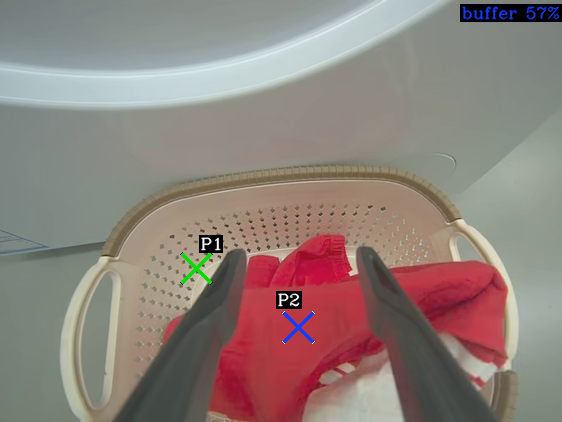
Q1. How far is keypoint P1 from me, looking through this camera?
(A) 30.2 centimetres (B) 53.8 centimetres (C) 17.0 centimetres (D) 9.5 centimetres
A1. (A) 30.2 centimetres

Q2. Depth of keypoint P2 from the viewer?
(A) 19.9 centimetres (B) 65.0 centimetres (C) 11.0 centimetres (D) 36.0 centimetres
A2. (A) 19.9 centimetres

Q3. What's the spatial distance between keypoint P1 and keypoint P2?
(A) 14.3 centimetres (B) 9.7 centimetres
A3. (A) 14.3 centimetres

